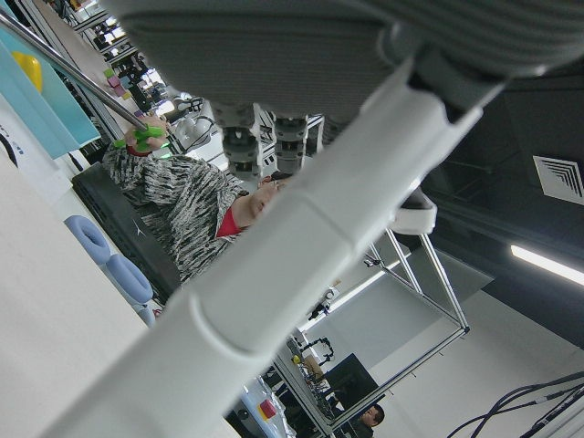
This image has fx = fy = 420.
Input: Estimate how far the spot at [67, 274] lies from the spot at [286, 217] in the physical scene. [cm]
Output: 44.4 cm
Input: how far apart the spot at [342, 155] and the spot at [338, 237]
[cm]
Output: 1.4 cm
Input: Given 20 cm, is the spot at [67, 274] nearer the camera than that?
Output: No
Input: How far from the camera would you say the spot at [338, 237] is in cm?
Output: 6.5 cm
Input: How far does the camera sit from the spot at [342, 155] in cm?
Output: 6.9 cm
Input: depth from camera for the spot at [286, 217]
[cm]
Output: 6.6 cm
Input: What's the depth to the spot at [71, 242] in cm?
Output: 50.5 cm
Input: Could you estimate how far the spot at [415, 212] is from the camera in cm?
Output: 11.9 cm
